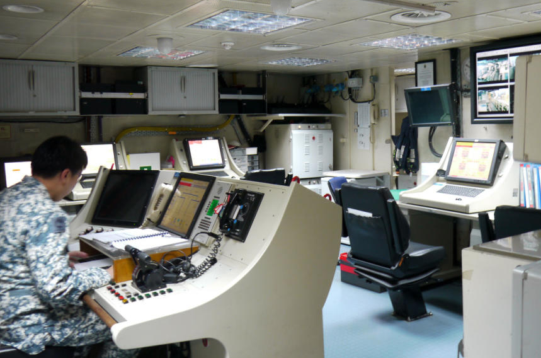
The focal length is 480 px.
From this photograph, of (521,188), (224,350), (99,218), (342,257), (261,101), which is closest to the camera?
(224,350)

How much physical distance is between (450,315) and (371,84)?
354 cm

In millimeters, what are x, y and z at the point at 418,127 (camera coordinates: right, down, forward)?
(1491, -517, 4818)

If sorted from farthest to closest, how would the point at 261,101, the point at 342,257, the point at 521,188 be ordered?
the point at 261,101
the point at 342,257
the point at 521,188

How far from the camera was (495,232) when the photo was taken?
8.46ft

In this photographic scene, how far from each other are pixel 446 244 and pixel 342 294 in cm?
120

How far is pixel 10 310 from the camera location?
6.34ft

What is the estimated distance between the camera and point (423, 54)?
4.80 meters

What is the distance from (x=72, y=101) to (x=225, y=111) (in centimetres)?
178

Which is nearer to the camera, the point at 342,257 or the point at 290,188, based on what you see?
the point at 290,188

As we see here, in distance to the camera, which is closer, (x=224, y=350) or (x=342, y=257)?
(x=224, y=350)

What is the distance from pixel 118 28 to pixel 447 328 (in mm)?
3089

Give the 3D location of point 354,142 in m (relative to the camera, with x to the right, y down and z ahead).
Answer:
(1.17, -0.50, 6.63)

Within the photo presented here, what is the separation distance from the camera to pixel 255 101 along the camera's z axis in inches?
248

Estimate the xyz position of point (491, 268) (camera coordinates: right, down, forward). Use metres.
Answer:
(0.56, 0.23, 1.20)

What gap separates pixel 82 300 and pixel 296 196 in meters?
0.98

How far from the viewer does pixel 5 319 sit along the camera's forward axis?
1.93m

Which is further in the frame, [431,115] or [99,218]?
[431,115]

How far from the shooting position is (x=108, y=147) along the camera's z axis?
5364 millimetres

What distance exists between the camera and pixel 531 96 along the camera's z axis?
1.06 meters

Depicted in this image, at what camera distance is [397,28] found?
362 centimetres

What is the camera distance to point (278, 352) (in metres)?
2.10

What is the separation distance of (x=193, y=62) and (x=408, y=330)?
11.4 feet
